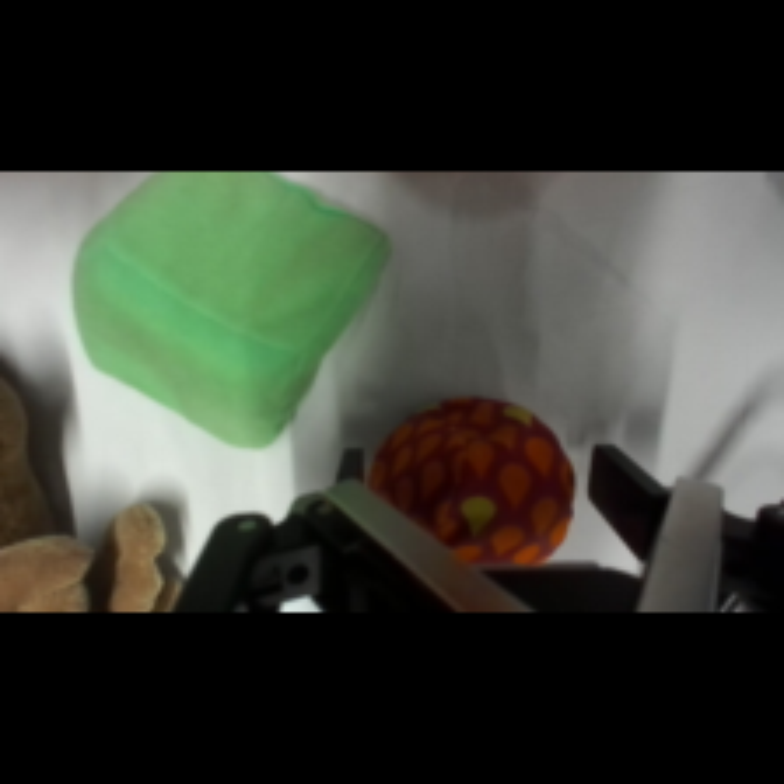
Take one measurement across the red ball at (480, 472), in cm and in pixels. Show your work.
Real span ~ 6.6 cm
Opposite edges: (411, 418), (562, 538)
Apparent span = sqrt((562 - 411)**2 + (538 - 418)**2) = 193 px
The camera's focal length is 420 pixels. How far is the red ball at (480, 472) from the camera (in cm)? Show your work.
Distance = focal length * real span / apparent span = 420 * 6.6 / 193 = 14.4 cm
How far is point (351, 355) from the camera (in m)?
0.175
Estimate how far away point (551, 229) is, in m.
0.163
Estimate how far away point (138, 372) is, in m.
0.155
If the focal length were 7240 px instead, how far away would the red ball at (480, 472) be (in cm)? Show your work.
Distance = focal length * real span / apparent span = 7240 * 6.6 / 193 = 247.6 cm
